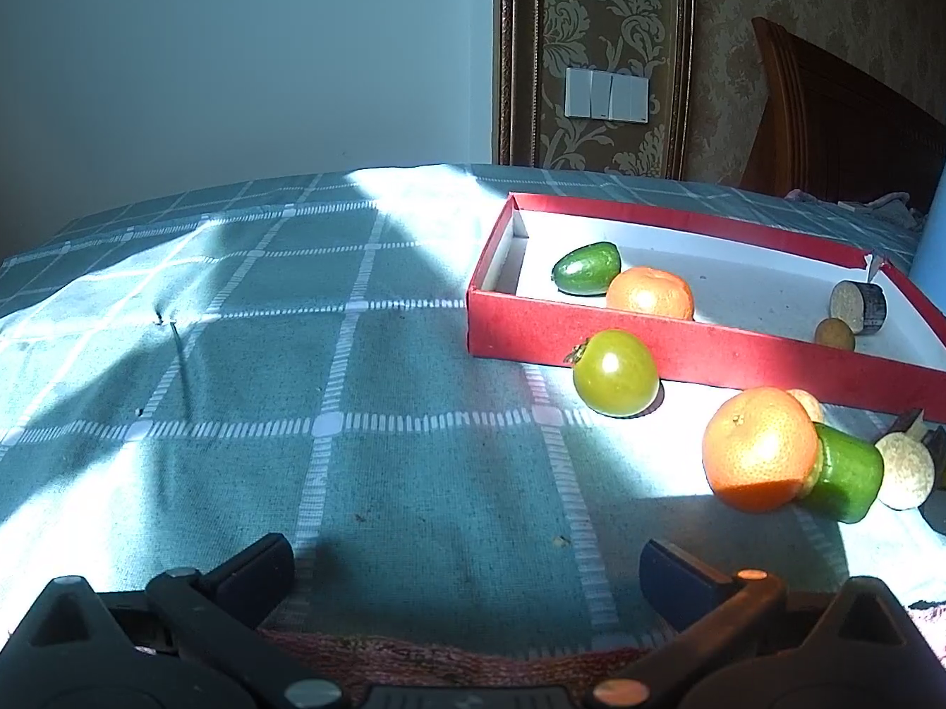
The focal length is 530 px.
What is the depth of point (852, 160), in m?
0.946
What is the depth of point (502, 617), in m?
0.140
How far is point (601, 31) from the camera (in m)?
0.697
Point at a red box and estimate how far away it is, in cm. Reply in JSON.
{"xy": [742, 269], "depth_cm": 34.4}
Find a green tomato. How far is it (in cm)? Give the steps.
Pixel: (613, 364)
Opposite edges: (595, 335), (634, 414)
Size in pixels = sqrt((634 - 595)^2 + (414 - 335)^2) = 88 px
True size: about 3.5 cm
Distance from the camera = focal length * true size / size in pixels = 530 * 3.5 / 88 = 21.1 cm
